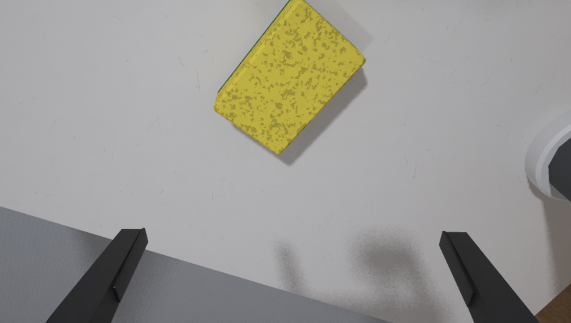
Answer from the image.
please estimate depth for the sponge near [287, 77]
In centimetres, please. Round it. That's 28 centimetres.
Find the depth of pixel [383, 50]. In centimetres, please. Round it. It's 31 centimetres away.
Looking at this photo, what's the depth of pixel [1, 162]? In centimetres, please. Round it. Close to 34 centimetres.
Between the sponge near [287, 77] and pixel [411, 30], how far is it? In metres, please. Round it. That's roughly 0.11 metres.
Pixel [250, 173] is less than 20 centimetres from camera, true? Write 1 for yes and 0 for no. 0
